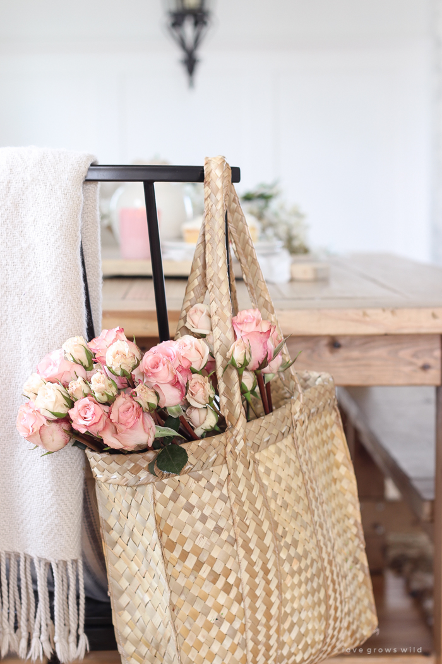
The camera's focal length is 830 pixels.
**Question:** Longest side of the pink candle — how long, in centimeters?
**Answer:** approx. 9.8cm

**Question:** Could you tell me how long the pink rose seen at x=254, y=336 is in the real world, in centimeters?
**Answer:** approx. 6.4cm

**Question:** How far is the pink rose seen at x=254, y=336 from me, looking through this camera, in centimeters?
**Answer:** approx. 89.6cm

